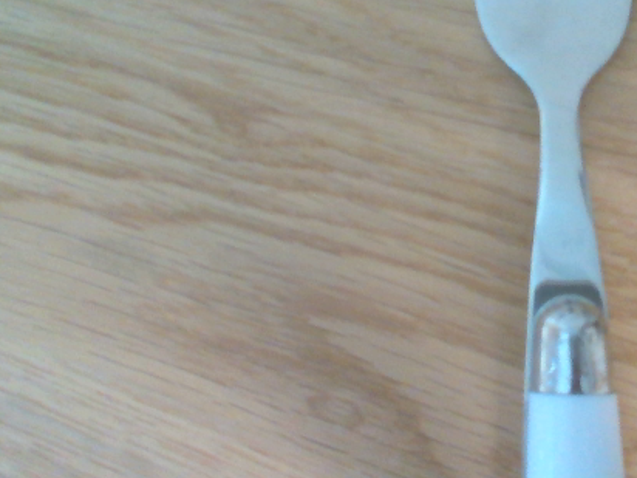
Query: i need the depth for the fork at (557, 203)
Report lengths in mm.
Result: 147 mm
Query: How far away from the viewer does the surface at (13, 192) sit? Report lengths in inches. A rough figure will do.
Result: 6 in
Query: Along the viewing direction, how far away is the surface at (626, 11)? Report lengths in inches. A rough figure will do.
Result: 6 in
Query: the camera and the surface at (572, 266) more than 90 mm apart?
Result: yes
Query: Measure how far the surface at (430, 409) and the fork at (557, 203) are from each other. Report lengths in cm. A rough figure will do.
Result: 4 cm
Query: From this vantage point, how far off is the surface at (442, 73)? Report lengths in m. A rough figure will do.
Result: 0.16 m
